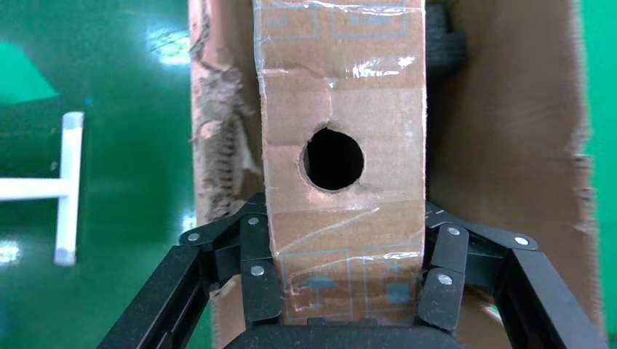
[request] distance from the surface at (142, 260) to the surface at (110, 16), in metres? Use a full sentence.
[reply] The direct distance between the surface at (142, 260) and the surface at (110, 16) works out to 0.350 metres.
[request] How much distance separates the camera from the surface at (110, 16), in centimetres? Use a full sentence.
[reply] The z-distance from the camera to the surface at (110, 16) is 43.2 centimetres.
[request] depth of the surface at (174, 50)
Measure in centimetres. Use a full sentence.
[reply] Seen from the camera, the surface at (174, 50) lies at a depth of 43.5 centimetres.
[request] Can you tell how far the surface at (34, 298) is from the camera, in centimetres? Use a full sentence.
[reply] From where the picture was taken, the surface at (34, 298) is about 48.4 centimetres away.
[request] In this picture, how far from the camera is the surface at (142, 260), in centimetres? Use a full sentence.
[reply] Measured from the camera, the surface at (142, 260) is 47.2 centimetres away.
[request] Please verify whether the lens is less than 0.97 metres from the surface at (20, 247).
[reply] yes
